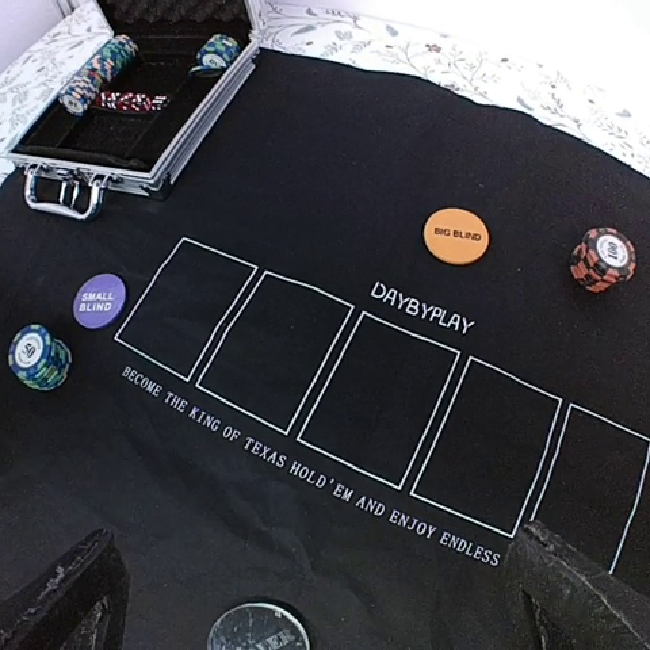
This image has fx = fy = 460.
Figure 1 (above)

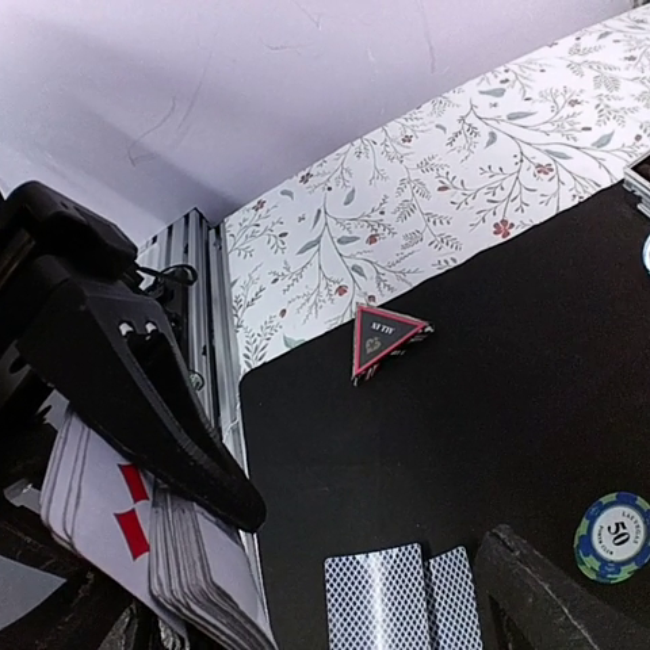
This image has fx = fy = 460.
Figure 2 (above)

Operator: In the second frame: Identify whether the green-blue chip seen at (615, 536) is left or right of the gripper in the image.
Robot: right
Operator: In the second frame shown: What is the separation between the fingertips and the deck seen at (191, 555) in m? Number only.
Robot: 0.028
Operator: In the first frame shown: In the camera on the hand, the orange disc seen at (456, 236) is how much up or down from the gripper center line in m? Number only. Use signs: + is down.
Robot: -0.007
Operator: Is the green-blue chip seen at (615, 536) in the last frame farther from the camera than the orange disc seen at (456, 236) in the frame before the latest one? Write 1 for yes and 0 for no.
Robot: 0
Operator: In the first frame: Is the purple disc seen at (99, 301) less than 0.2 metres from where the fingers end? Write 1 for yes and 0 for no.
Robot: 0
